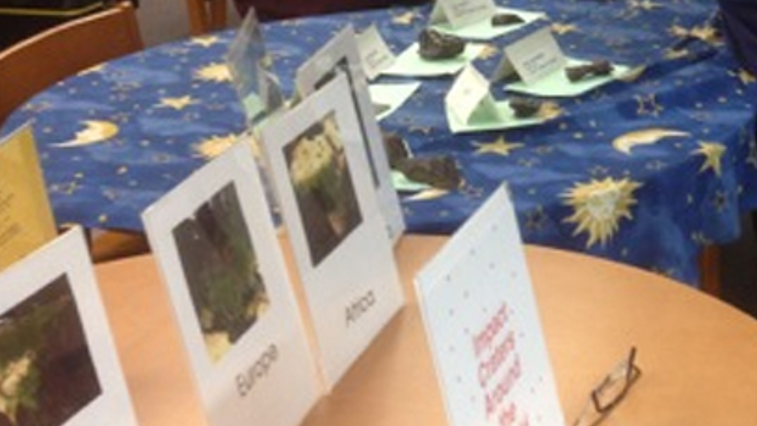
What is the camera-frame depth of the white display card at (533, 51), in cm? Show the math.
Edges: (498, 76), (558, 43)
Real span across the line of sight: about 10.5 cm
Apparent span = sqrt((558 - 498)^2 + (76 - 43)^2) = 68 px
Focal length: about 1720 px
Distance = focal length * real span / apparent span = 1720 * 10.5 / 68 = 265.6 cm
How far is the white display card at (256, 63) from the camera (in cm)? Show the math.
Edges: (245, 16), (276, 113)
Real span across the line of sight: about 11.2 cm
Apparent span = sqrt((276 - 245)^2 + (113 - 16)^2) = 102 px
Distance = focal length * real span / apparent span = 1720 * 11.2 / 102 = 188.9 cm
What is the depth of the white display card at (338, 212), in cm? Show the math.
Edges: (342, 74), (328, 389)
Real span across the line of sight: about 30.6 cm
Apparent span = sqrt((342 - 328)^2 + (389 - 74)^2) = 315 px
Distance = focal length * real span / apparent span = 1720 * 30.6 / 315 = 167.1 cm
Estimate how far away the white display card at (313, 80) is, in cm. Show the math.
Edges: (339, 31), (395, 241)
Real span across the line of sight: about 23.4 cm
Apparent span = sqrt((395 - 339)^2 + (241 - 31)^2) = 217 px
Distance = focal length * real span / apparent span = 1720 * 23.4 / 217 = 185.5 cm
